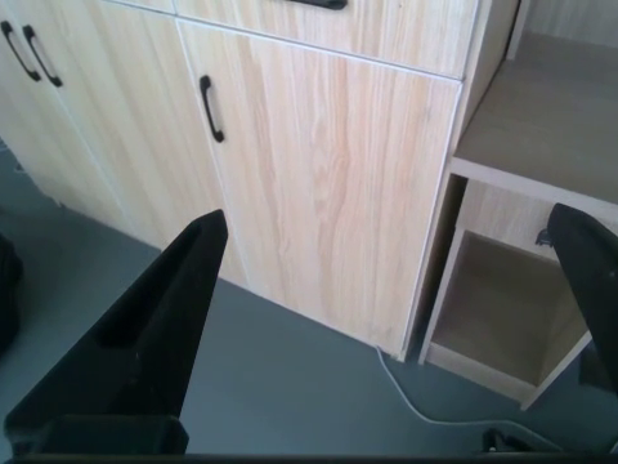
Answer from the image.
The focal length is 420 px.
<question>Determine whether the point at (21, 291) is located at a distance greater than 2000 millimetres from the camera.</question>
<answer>no</answer>
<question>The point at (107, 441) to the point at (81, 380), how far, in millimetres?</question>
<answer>about 15 millimetres</answer>
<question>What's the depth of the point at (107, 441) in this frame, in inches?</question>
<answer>about 2.6 inches</answer>
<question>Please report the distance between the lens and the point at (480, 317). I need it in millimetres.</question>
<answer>about 1048 millimetres</answer>
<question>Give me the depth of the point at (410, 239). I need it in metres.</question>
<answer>about 0.741 metres</answer>
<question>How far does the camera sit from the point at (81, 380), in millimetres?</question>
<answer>about 77 millimetres</answer>
